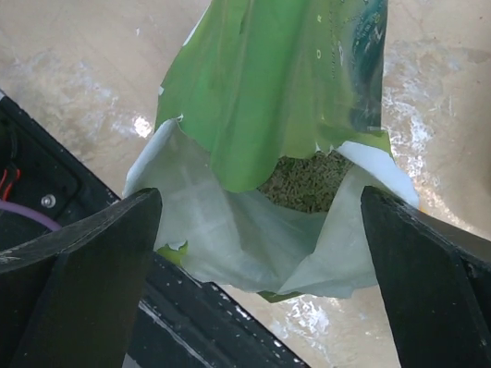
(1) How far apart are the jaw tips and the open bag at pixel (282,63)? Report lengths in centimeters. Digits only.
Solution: 6.4
